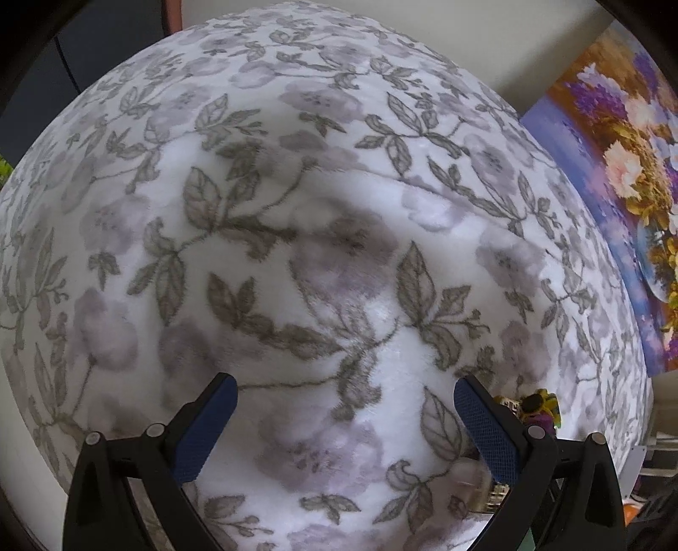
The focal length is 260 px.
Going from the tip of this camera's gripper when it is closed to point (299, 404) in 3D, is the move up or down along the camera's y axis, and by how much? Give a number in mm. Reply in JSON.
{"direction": "down", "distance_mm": 21}

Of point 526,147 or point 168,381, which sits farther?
point 526,147

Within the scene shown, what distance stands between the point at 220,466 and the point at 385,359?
112mm

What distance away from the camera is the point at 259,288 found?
0.438 feet

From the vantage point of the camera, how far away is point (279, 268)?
0.14m

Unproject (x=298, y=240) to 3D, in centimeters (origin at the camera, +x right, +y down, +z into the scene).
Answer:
(-2.5, -3.3, 14.2)

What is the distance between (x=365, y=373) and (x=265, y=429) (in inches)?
2.42

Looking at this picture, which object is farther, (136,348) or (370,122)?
(370,122)

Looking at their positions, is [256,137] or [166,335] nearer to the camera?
[166,335]

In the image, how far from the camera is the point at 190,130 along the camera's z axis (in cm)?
14.4

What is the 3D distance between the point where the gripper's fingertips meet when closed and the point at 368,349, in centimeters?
1.7

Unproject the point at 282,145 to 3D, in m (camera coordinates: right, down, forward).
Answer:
(-0.042, -0.106, 0.154)

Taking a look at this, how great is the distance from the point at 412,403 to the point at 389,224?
108mm

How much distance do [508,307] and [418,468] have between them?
0.415 feet

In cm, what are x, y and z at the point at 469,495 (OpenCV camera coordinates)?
(9.1, 14.2, 13.1)

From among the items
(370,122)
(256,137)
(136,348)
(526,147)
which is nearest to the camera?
(136,348)

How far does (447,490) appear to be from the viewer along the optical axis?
0.13 meters

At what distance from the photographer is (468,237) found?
0.16 m

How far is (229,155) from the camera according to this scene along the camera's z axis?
14.3 centimetres

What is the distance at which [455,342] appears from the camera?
0.15 metres

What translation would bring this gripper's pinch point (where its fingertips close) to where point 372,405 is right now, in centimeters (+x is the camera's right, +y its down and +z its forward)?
(1.6, 2.4, 0.3)

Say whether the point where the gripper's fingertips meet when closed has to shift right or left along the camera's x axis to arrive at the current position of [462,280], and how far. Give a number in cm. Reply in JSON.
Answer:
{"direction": "right", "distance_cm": 7.9}

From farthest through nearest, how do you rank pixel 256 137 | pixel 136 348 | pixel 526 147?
pixel 526 147
pixel 256 137
pixel 136 348

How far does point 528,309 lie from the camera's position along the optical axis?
168 millimetres

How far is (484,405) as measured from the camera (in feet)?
0.27

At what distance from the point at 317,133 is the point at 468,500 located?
0.29 metres

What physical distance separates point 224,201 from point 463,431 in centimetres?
20.8
